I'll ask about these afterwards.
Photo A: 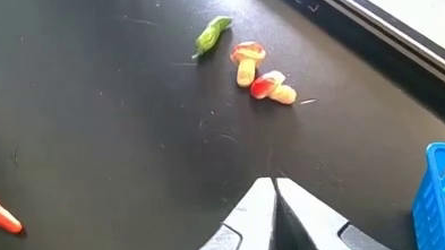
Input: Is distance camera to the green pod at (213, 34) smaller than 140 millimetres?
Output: No.
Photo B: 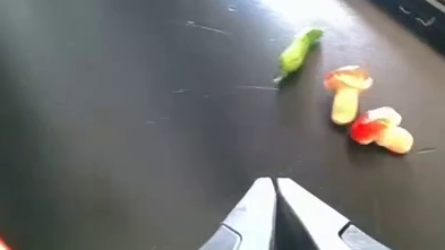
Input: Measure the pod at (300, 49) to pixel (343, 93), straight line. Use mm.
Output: About 48 millimetres.
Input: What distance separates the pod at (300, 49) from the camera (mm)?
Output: About 254 millimetres.
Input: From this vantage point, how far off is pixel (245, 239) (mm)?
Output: About 68 millimetres.
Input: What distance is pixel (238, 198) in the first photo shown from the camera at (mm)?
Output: About 245 millimetres.
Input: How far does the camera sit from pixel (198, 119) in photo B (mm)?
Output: About 235 millimetres.
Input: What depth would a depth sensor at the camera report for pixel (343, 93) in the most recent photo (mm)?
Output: About 225 millimetres.
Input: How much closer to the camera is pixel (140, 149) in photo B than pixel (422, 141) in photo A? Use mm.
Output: 58 millimetres.
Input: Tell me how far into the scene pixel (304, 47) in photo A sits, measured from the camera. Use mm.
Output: About 344 millimetres.
